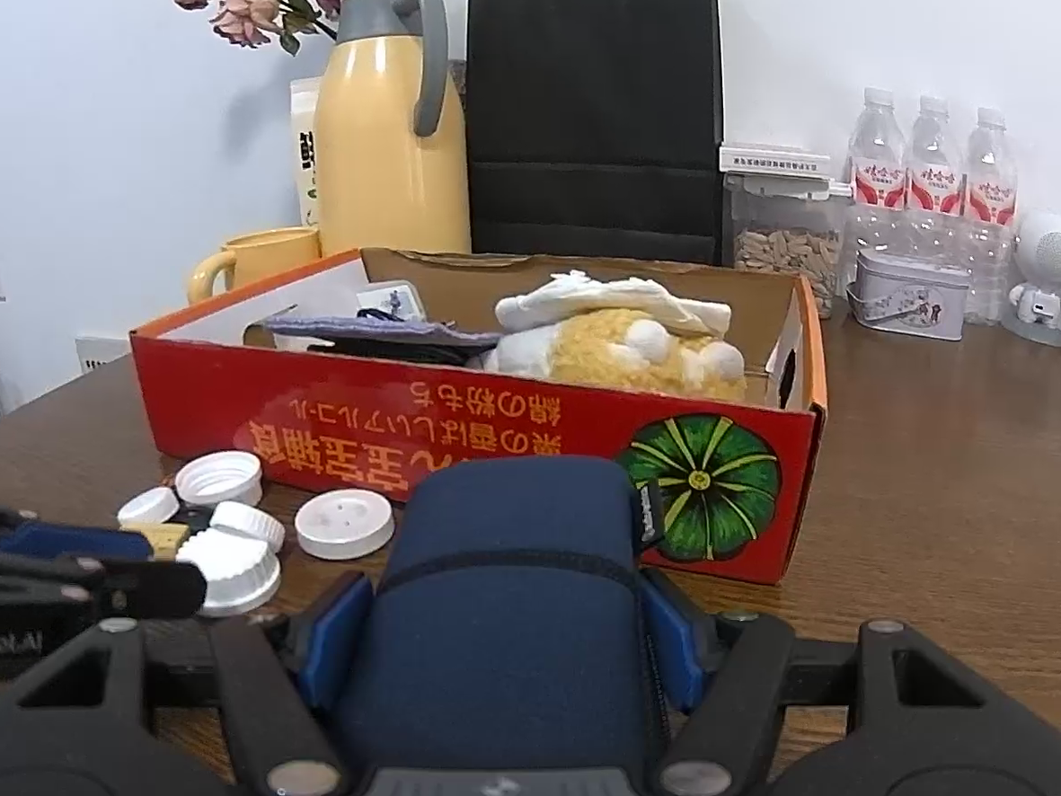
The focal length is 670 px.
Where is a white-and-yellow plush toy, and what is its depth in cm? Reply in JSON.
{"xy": [617, 334], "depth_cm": 27.1}
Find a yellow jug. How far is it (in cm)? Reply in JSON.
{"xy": [388, 107], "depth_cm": 50.5}
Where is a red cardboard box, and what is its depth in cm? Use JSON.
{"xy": [328, 423], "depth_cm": 27.4}
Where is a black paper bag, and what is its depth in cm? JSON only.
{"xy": [592, 75], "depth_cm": 56.7}
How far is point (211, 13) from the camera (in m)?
0.798
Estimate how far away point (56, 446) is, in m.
0.360
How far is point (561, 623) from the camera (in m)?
0.112
